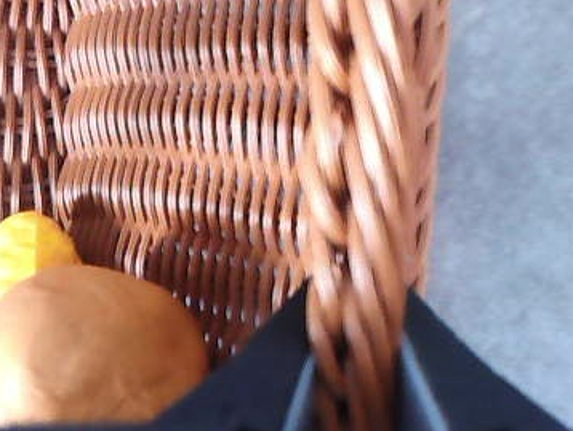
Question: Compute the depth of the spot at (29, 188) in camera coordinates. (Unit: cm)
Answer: 24.9 cm

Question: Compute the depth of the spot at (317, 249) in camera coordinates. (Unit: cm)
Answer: 9.8 cm

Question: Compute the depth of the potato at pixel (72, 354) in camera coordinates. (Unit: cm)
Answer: 17.0 cm

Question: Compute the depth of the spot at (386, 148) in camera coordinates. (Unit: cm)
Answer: 9.3 cm

